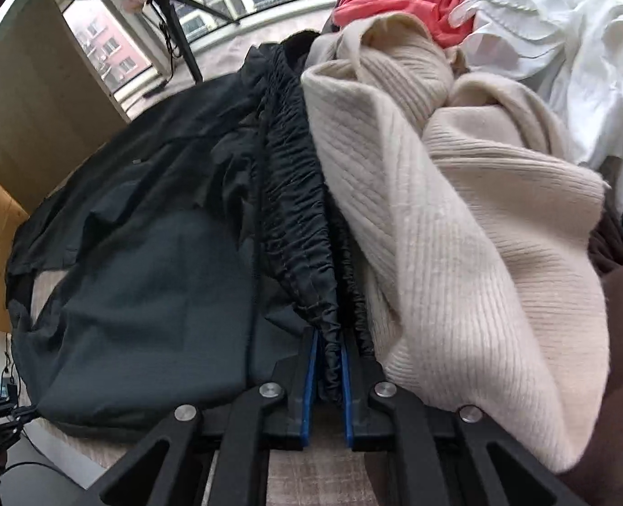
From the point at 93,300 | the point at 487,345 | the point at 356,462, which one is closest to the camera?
the point at 487,345

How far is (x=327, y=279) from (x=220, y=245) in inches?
5.94

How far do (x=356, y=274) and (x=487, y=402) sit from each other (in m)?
0.074

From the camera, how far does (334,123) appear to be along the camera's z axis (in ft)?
0.324

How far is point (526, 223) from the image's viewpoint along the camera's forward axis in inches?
3.26

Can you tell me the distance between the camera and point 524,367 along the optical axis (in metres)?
0.055

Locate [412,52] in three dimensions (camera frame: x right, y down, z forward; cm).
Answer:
(5.3, -11.3, 11.8)

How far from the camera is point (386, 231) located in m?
0.089

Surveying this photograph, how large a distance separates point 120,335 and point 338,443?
217 mm

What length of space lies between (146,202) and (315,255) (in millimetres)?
245

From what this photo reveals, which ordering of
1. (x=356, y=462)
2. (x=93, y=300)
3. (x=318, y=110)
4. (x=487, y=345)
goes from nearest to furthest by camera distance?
(x=487, y=345)
(x=318, y=110)
(x=356, y=462)
(x=93, y=300)

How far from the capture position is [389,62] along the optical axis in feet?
0.365

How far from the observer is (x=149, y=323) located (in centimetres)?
21.8

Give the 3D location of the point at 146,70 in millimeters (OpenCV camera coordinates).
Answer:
(-360, -394, 424)

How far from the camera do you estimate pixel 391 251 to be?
88 mm

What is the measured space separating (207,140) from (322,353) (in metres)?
0.252

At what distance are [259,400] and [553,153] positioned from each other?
0.512 feet

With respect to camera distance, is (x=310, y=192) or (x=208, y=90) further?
(x=208, y=90)

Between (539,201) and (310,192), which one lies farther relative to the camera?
(310,192)

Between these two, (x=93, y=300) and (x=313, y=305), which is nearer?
(x=313, y=305)

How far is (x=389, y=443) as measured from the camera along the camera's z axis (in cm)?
6.0

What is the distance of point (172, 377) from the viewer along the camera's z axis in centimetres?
18.1

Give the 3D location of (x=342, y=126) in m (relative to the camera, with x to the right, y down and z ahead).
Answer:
(0.011, -0.047, 0.096)
